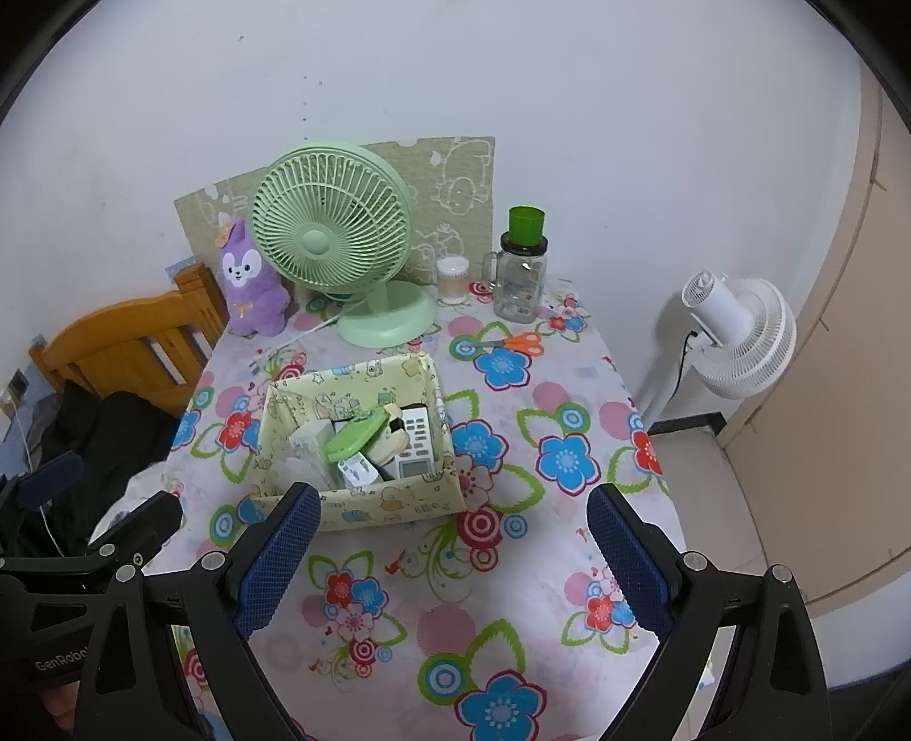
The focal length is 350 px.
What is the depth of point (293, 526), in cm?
9.3
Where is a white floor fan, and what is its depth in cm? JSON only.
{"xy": [741, 337], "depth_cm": 53.8}
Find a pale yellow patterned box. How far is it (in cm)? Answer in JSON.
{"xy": [393, 508], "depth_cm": 31.4}
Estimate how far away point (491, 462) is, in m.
0.405
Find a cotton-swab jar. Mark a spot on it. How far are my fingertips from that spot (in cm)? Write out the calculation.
Where the fingertips would meet: pixel (456, 486), depth ≈ 12.9 cm
Cotton-swab jar: pixel (453, 280), depth ≈ 57.1 cm
Ahead = object depth − fingertip depth = 57.1 − 12.9 = 44.2 cm
Right of the fingertips ≈ 0.0 cm
Down from the fingertips ≈ -22.1 cm
Straight-line distance = √(ahead² + right² + down²) = √(44.2² + 0.0² + (-22.1)²) = 49.4 cm
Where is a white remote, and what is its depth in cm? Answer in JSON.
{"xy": [416, 434], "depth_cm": 40.2}
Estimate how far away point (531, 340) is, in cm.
54.0
